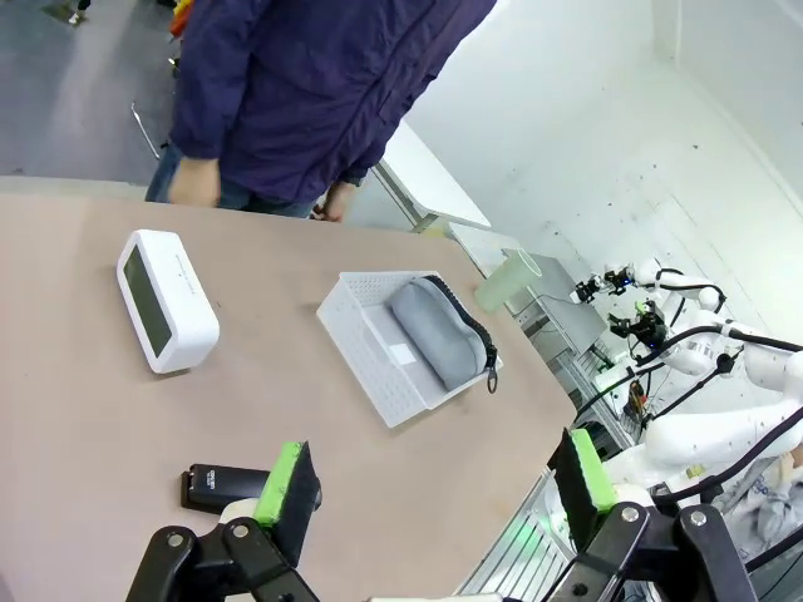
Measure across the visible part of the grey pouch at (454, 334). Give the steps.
Real size ≈ 10.1 cm
Opposite edges: (424, 357), (475, 320)
Apparent size = √((475 − 424)² + (357 − 320)²) = 63 px
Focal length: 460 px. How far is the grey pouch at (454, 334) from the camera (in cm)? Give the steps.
Distance = focal length × real size ÷ apparent size = 460 × 10.1 ÷ 63 = 73.7 cm
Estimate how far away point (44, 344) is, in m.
0.311
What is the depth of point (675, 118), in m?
2.638
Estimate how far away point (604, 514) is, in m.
0.091
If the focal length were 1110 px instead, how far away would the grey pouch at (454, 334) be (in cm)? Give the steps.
Distance = focal length × real size ÷ apparent size = 1110 × 10.1 ÷ 63 = 178.0 cm
